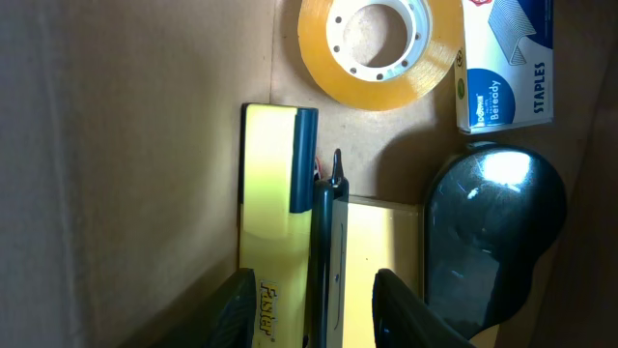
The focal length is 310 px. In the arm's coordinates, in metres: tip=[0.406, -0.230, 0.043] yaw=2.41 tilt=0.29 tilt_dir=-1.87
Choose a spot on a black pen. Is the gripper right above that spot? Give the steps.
Black pen: at (324, 232)
Going straight down, the gripper lands at: (314, 260)
Gap right in the image ≈ 0.003 m
Gap up in the image ≈ 0.010 m
Image right, in the arm's axes = (cos(yaw), sin(yaw)) = (cos(2.41), sin(2.41)) = (-0.744, 0.668)
Image up, in the arm's axes = (-sin(yaw), cos(yaw)) = (-0.668, -0.744)
Move = gap right × image right + gap up × image up = 0.003 × (-0.744, 0.668) + 0.010 × (-0.668, -0.744) = (-0.009, -0.005) m
Target = tip + move = (0.406, -0.230) + (-0.009, -0.005) = (0.397, -0.235) m
Distance to move = √((-0.009)² + (-0.005)²) = 0.010 m
Lined up (within 0.02 m)? 0.010 < 0.02, so yes
